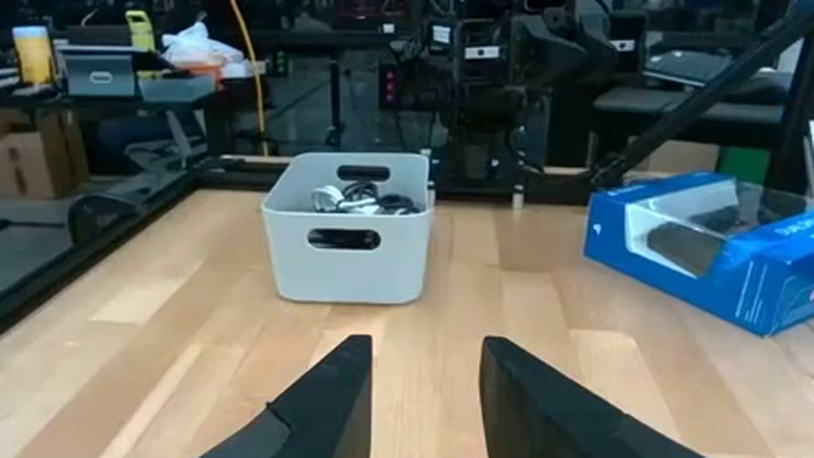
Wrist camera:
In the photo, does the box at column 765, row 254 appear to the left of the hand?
No
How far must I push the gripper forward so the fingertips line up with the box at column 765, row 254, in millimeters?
Roughly 318 mm
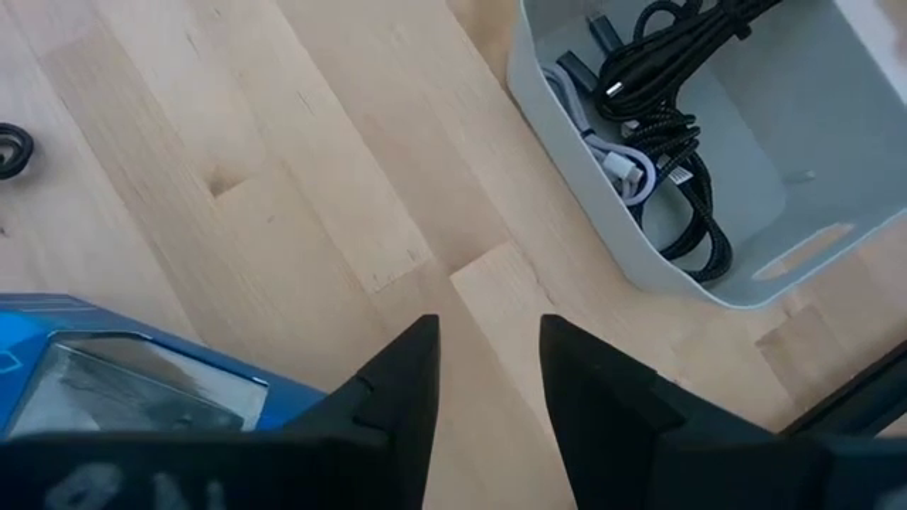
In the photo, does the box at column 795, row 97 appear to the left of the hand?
No
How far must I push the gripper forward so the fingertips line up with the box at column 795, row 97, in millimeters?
Roughly 188 mm
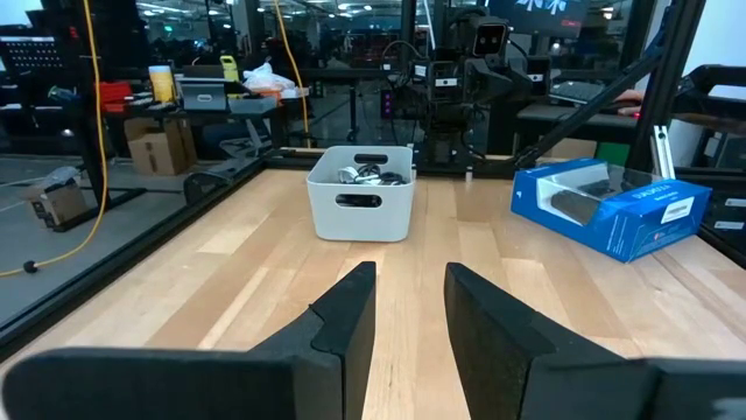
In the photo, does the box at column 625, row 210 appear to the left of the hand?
No
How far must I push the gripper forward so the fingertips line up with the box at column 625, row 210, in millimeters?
Roughly 318 mm
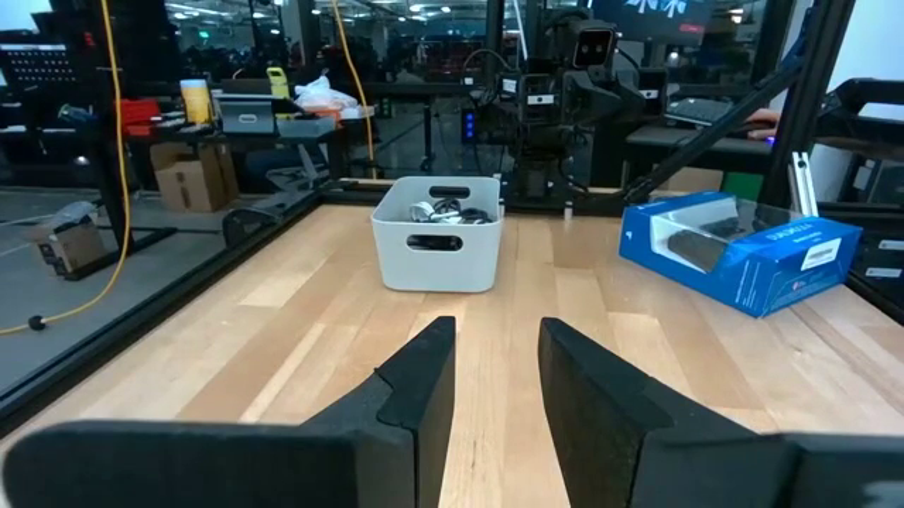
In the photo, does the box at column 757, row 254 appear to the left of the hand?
No
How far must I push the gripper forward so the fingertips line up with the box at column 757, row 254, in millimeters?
Roughly 318 mm
